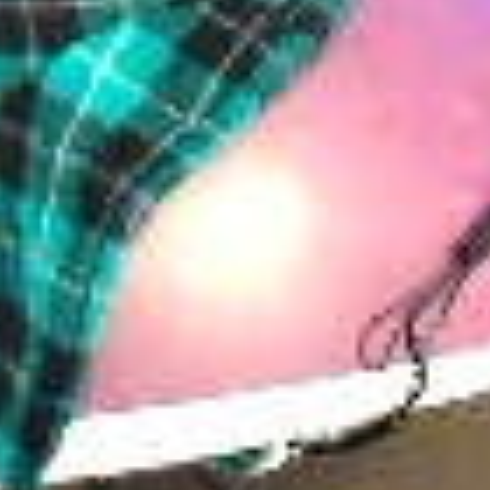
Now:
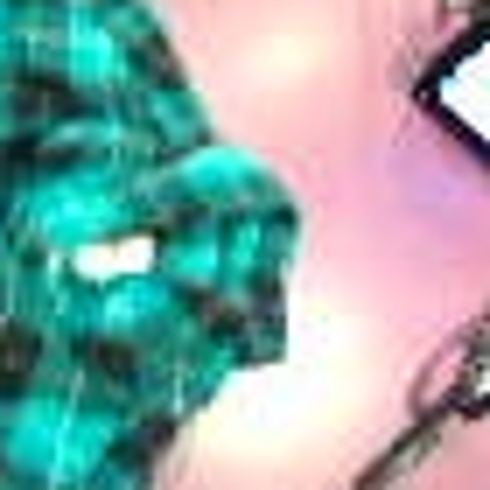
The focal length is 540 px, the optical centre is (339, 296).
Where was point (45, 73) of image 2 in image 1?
moved
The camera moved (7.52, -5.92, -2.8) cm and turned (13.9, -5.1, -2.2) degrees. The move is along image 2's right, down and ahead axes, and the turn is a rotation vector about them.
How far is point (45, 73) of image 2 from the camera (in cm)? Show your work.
Match in image 1: it moved, so can't triangulate
Depth by eye: about 23.0 cm
